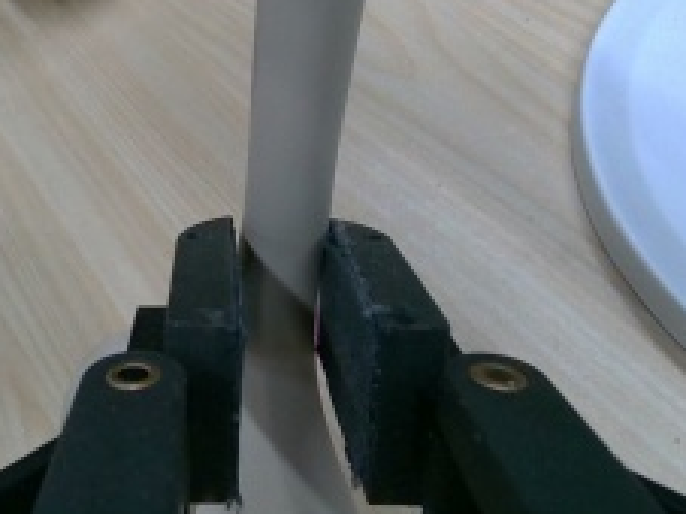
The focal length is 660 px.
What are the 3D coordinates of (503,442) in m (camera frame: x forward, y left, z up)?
(0.063, -0.014, -0.017)

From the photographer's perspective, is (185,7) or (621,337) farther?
(185,7)

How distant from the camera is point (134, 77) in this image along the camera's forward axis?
25.0 centimetres

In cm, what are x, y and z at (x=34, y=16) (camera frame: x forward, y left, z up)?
(27.4, 13.9, 10.9)

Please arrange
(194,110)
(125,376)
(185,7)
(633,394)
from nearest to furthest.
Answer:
1. (125,376)
2. (633,394)
3. (194,110)
4. (185,7)

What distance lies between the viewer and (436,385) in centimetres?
7.6

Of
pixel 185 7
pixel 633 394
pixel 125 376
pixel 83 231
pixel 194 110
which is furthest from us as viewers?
pixel 185 7

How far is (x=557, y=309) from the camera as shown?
191mm

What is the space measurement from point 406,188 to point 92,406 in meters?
0.164

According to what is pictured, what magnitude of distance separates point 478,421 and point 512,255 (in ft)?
0.459

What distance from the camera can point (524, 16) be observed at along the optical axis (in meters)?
0.246

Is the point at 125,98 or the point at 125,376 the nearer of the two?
the point at 125,376

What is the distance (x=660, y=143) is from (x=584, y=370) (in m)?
0.070

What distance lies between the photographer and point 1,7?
0.280 metres

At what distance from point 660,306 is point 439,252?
5.6cm

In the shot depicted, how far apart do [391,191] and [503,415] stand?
0.498 feet

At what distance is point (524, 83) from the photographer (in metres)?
0.231

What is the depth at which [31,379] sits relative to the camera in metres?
0.190

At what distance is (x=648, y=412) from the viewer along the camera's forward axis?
17.7cm

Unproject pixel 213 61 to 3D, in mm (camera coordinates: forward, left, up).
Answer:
(249, 51, 76)

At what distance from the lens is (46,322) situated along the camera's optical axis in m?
0.199

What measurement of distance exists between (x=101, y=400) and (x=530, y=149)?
0.599ft
